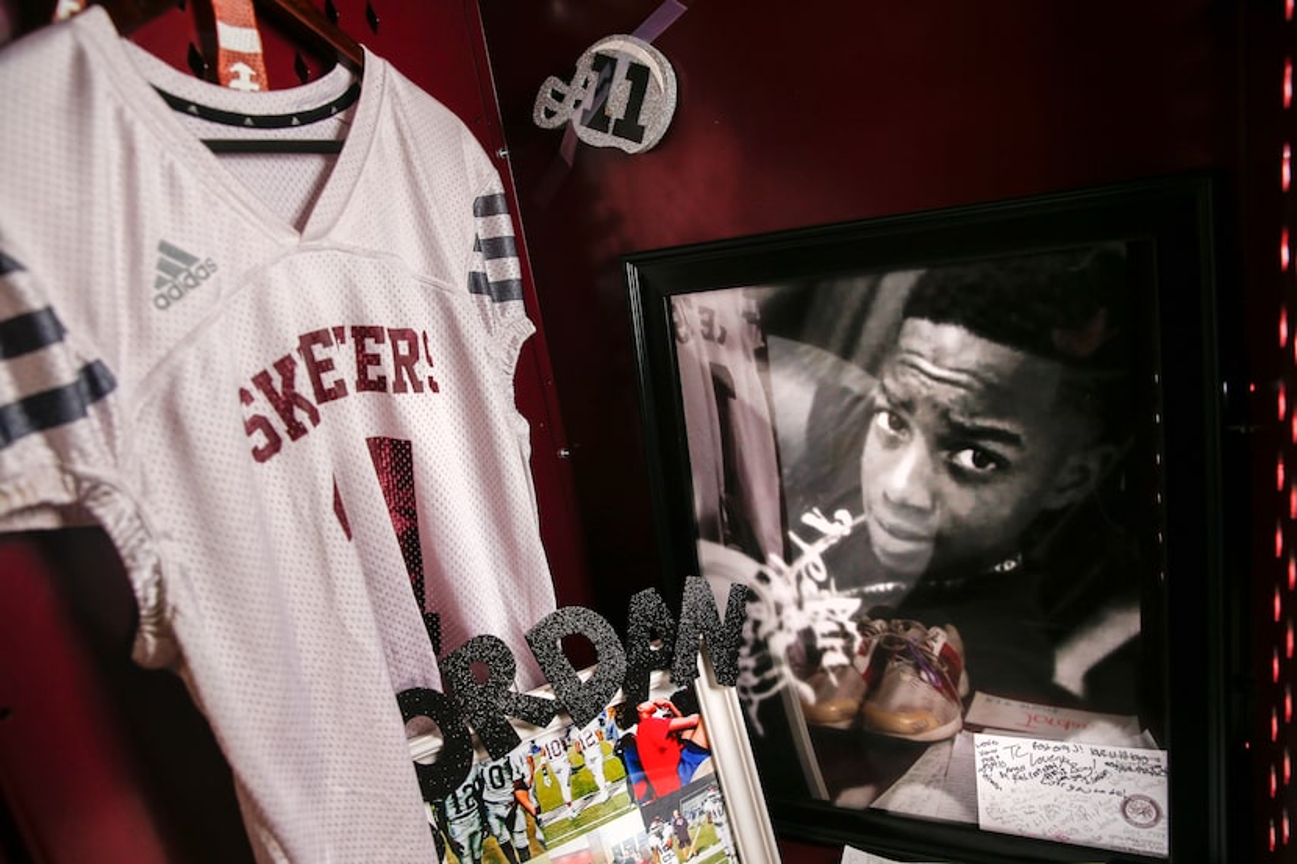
1. what is distance of the handwritten note card at 1072,792 to the camera
Roughly is fine.
789 mm from the camera.
2. what is distance of the framed photograph at 613,786 to the camera
Roughly is fine.
758 mm from the camera.
3. what is distance of the point at 380,733 to the camera
Roughly is fine.
651 mm from the camera.
